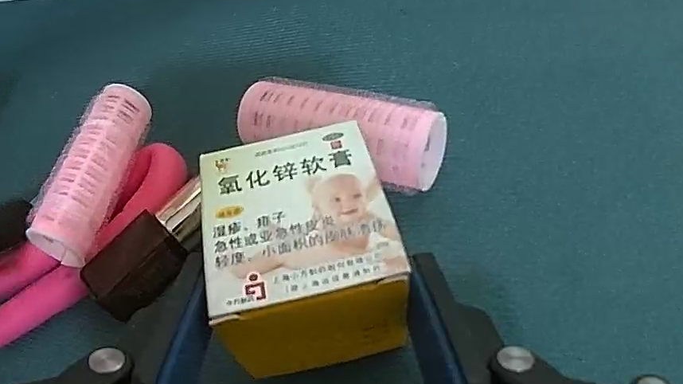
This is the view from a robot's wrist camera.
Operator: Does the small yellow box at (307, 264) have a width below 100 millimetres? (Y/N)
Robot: Y
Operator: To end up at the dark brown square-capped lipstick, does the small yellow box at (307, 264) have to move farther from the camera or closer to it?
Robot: Farther
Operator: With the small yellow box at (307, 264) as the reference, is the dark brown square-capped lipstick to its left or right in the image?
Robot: Left
